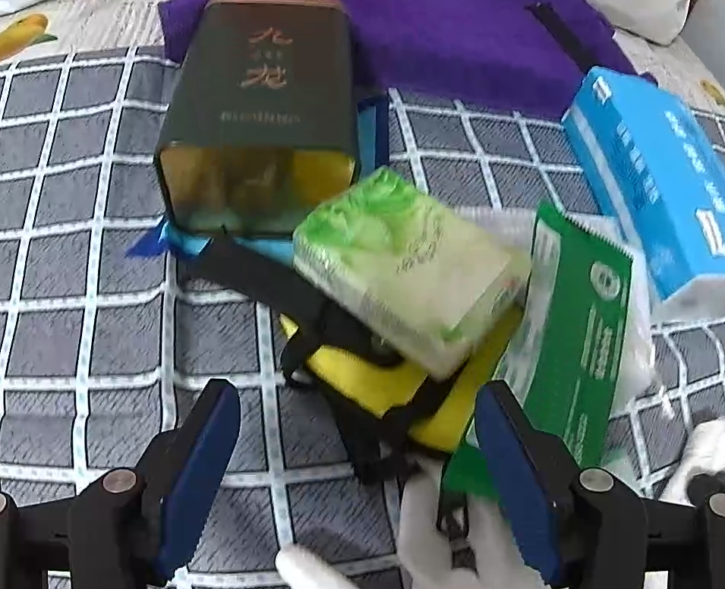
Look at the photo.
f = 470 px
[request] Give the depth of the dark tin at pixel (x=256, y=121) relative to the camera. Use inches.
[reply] ~6.4 in
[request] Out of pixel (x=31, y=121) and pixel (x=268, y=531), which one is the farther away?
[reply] Pixel (x=31, y=121)
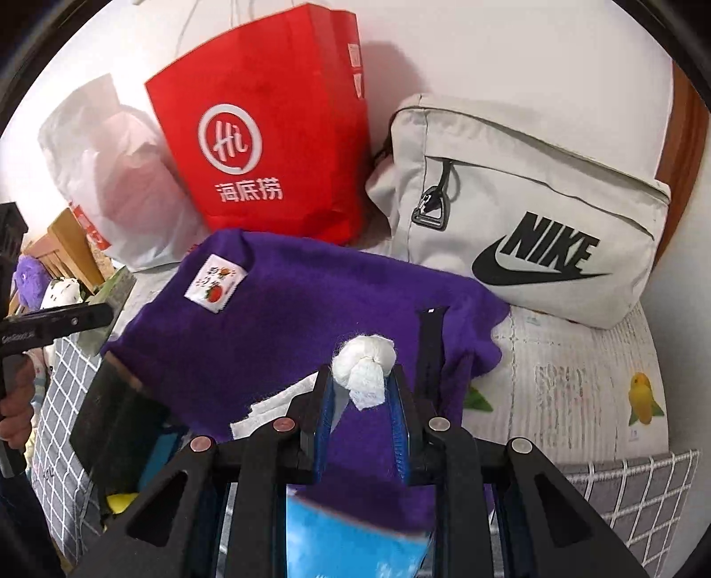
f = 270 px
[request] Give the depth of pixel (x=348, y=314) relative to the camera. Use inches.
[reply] ~10.3 in
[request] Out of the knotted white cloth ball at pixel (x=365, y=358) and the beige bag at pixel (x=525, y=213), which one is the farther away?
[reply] The beige bag
